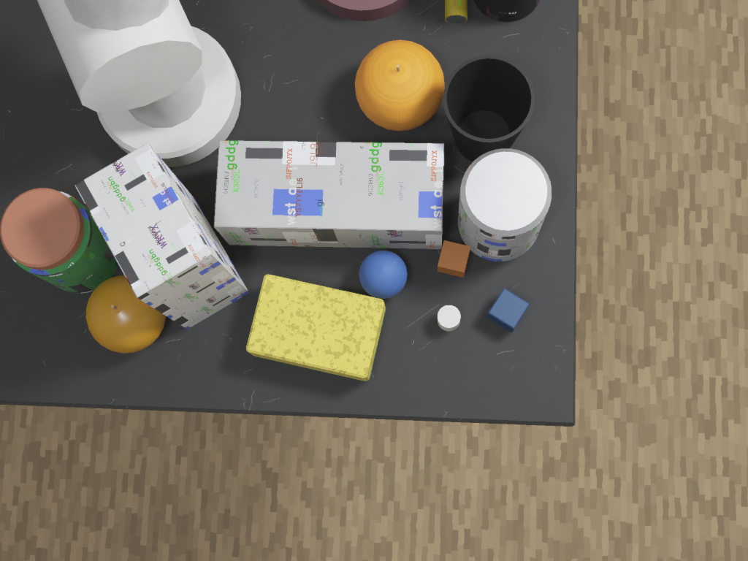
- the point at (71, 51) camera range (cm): 81.2
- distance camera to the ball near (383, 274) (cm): 94.9
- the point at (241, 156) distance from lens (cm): 94.3
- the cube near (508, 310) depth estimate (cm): 95.3
